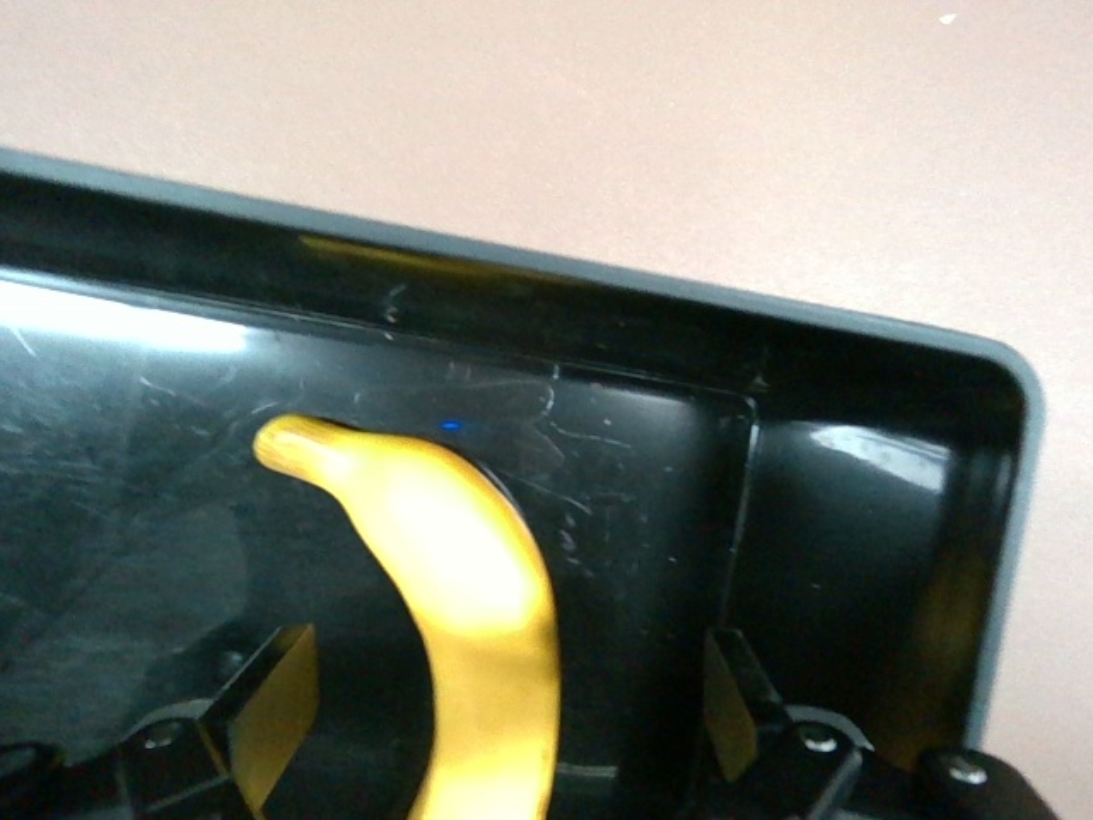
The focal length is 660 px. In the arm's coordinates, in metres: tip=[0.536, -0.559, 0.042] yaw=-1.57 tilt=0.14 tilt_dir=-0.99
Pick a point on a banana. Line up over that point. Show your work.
Banana: pixel (472, 598)
Going straight down, the gripper lands at: (510, 667)
Offset right in the picture ≈ -0.009 m
Offset up in the picture ≈ 0.020 m
Picture right, in the arm's axes = (cos(yaw), sin(yaw)) = (cos(-1.57), sin(-1.57)) = (0.001, -1.000)
Picture up, in the arm's axes = (-sin(yaw), cos(yaw)) = (1.000, 0.001)
Move = offset right × picture right + offset up × picture up = -0.009 × (0.001, -1.000) + 0.020 × (1.000, 0.001) = (0.020, 0.009) m
Goal = tip + move = (0.536, -0.559) + (0.020, 0.009) = (0.556, -0.550) m
Length of the move = √(0.020² + 0.009²) = 0.022 m
Lined up to begin with (within 0.02 m)? 0.022 ≥ 0.02, so no
